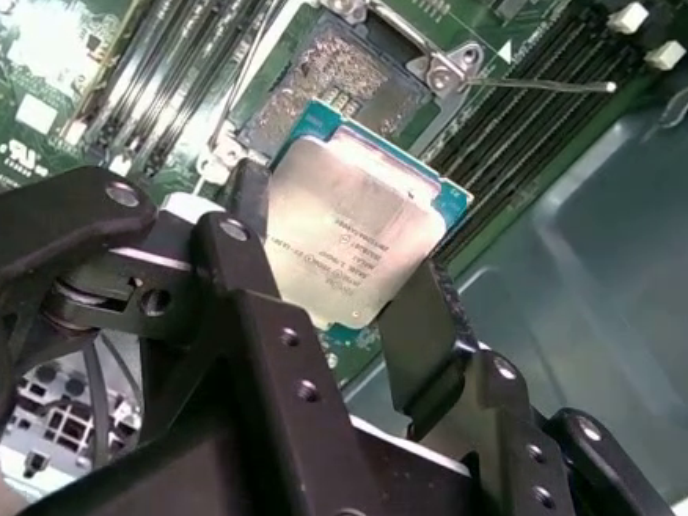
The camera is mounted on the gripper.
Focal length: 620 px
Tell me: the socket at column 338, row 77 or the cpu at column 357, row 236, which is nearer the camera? cpu
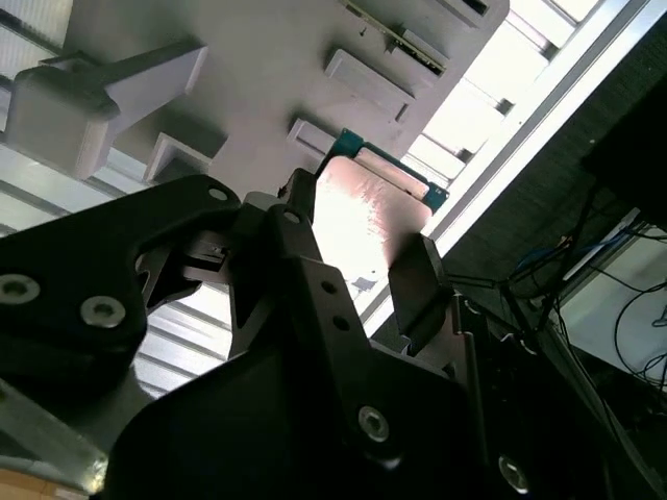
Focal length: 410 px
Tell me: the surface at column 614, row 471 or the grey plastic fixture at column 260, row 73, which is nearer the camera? surface at column 614, row 471
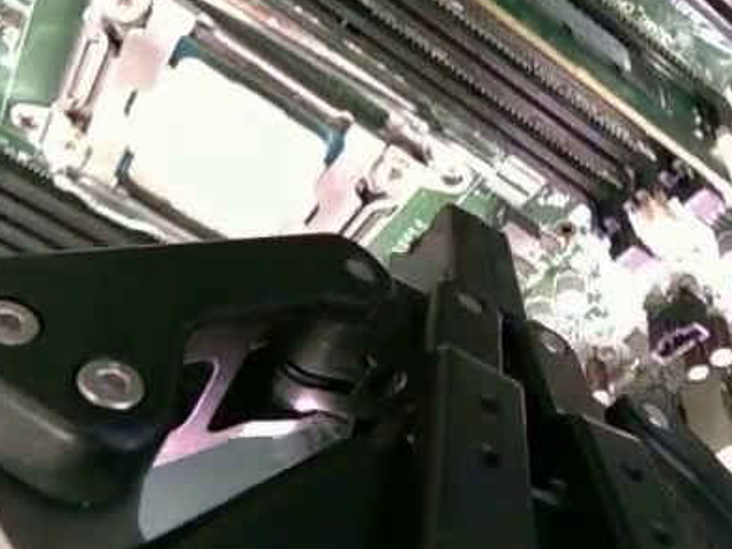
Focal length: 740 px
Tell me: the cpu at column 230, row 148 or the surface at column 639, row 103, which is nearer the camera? surface at column 639, row 103
